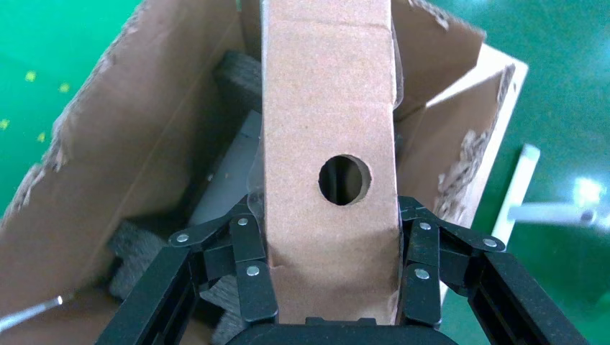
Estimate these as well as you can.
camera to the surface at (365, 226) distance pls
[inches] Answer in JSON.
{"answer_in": 4.6}
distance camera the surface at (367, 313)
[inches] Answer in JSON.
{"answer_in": 4.6}
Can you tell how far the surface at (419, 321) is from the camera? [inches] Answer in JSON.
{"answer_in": 3.0}
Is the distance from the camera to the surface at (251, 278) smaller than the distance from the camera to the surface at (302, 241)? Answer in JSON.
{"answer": true}
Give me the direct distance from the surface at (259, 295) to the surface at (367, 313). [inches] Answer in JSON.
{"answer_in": 2.0}
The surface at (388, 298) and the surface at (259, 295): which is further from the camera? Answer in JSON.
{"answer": "surface at (388, 298)"}
